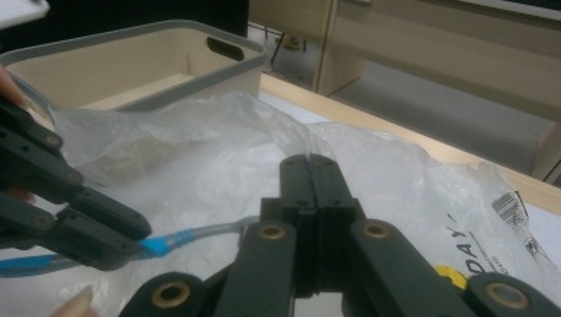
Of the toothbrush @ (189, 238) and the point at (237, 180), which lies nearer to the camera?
It's the toothbrush @ (189, 238).
